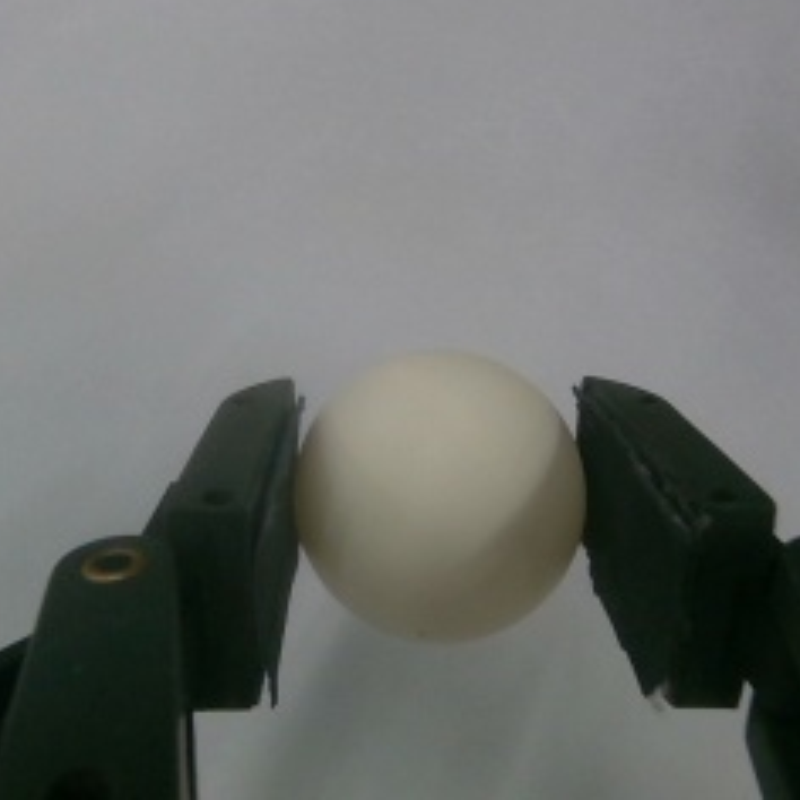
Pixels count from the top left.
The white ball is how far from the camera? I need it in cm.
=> I'd estimate 7.7 centimeters.
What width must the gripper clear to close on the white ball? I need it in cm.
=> Around 3.5 centimeters, I'd say.
